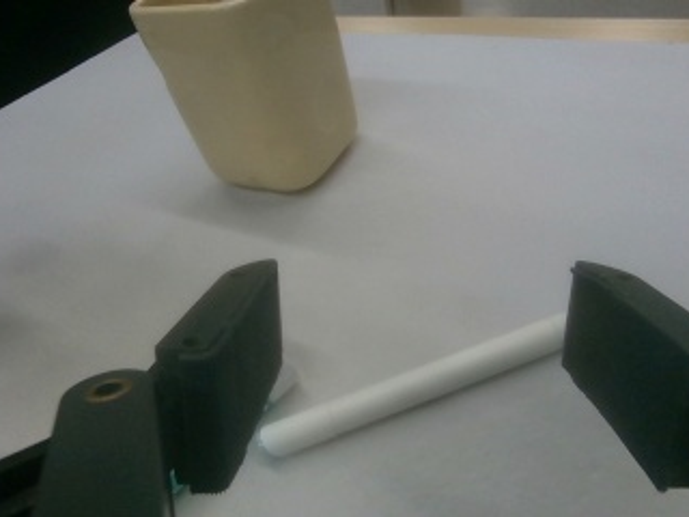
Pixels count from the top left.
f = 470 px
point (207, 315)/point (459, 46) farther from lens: Point (459, 46).
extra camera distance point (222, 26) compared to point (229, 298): 13.2 cm.
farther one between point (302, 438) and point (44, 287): Point (44, 287).
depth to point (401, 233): 24.5 cm.
